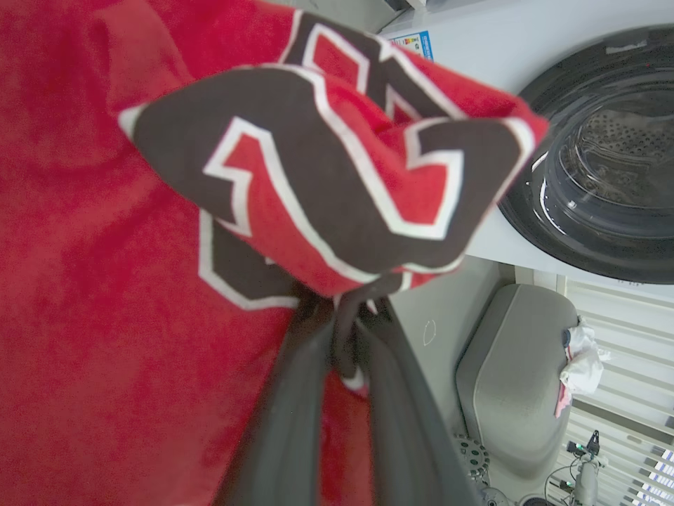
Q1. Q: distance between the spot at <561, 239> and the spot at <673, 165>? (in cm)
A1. ~19.5 cm

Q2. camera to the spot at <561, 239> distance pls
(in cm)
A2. ~61.9 cm

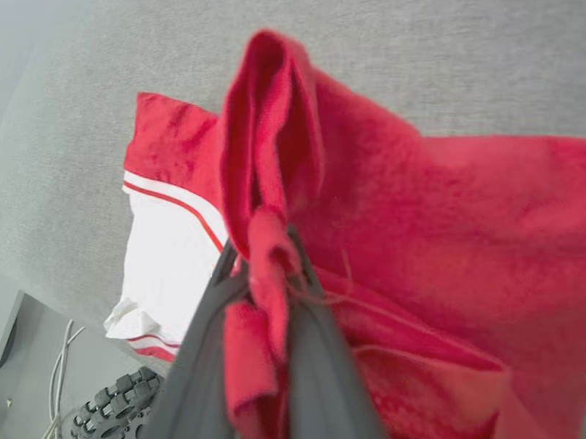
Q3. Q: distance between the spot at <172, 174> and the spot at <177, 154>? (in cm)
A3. ~1.4 cm

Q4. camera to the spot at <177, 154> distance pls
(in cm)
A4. ~22.6 cm

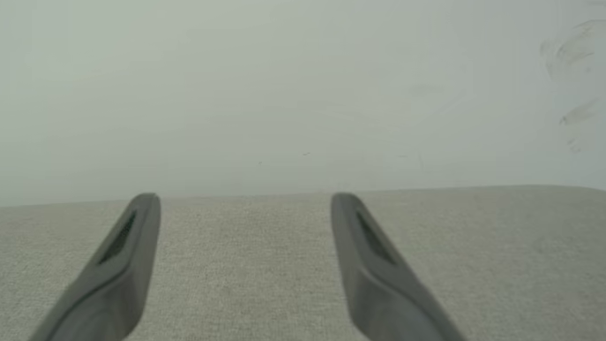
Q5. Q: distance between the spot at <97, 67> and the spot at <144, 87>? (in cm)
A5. ~7.5 cm

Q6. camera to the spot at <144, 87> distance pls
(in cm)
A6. ~61.3 cm

